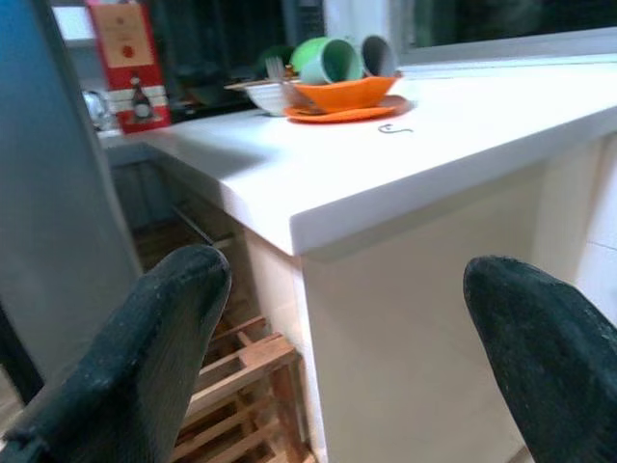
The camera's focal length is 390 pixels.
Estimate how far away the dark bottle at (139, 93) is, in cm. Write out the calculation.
Physical size ≈ 9.5 cm
Opposite edges: (134, 72), (145, 119)
Size in pixels = √((145 − 134)² + (119 − 72)²) = 48 px
Depth = focal length × physical size ÷ size in pixels = 390 × 9.5 ÷ 48 = 77.2 cm
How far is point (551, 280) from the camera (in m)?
0.08
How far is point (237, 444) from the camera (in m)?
0.46
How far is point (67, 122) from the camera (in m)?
0.25
